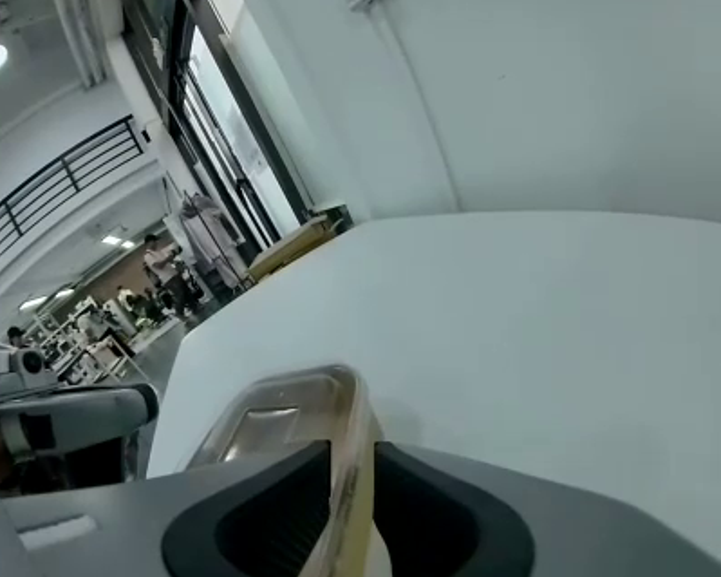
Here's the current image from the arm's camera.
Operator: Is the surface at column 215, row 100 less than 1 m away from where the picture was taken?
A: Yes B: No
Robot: B
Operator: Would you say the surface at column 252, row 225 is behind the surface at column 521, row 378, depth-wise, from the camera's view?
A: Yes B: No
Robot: A
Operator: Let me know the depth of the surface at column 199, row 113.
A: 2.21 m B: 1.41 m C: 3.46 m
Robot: A
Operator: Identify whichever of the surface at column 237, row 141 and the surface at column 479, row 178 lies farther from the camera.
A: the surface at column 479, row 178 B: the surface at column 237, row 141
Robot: B
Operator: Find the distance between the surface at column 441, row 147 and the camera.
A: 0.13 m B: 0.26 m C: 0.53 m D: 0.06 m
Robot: C
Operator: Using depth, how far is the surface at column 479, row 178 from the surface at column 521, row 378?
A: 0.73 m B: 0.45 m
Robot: B
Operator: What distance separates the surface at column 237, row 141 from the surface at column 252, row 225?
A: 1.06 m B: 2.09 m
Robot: A
